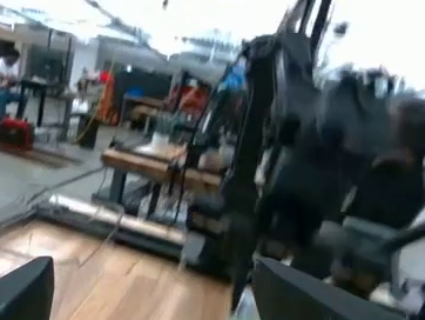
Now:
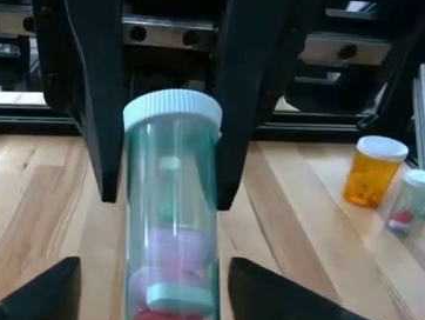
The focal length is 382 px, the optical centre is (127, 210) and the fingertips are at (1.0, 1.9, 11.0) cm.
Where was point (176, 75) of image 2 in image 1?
[285, 246]
